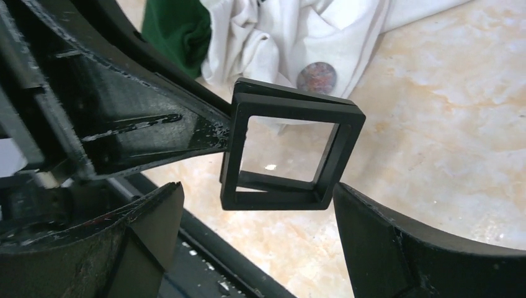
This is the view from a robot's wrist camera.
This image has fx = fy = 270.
- Distance from the jaw tips to the black square display box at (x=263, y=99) along the approach axis (mm)? Reply in plain English.
- To be level with the black square display box, the gripper must still advance 21 mm.
- State the lateral offset of the black square display box with respect to the gripper tips. (in mm) Reply in plain English.
- The arm's lateral step to align the jaws with the black square display box is 4 mm to the right.
